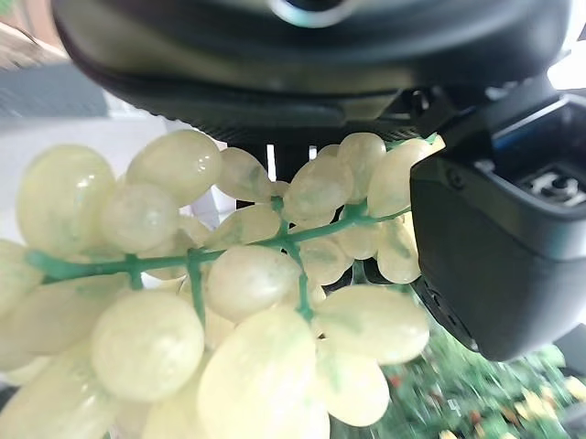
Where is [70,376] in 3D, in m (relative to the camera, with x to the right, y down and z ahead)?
(-0.055, 0.034, 0.063)

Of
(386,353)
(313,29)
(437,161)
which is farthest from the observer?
(386,353)

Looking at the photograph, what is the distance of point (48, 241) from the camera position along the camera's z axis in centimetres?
6.8

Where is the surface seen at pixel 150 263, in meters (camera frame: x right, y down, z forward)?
(-0.047, 0.010, 0.082)

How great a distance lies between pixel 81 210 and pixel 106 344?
1.31 inches

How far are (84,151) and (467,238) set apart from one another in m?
0.099

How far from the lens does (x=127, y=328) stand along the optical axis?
0.205 ft

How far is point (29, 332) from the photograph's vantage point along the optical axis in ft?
0.215

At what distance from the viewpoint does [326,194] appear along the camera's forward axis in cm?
9.5

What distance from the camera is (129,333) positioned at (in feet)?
0.204

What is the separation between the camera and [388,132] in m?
0.083

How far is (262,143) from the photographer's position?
3.97 inches

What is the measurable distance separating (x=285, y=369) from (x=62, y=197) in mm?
69

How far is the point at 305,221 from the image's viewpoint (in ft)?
0.330

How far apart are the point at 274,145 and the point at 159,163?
0.160 feet

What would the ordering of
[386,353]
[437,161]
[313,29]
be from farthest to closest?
[386,353], [437,161], [313,29]

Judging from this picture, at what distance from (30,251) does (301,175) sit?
7.7 centimetres

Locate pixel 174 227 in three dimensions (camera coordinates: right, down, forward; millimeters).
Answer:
(-37, -1, 78)

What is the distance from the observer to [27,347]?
0.064 metres

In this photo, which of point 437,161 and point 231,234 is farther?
point 231,234

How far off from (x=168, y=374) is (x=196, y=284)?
2.7cm

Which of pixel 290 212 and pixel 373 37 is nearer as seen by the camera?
pixel 373 37

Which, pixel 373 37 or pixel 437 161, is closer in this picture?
pixel 373 37
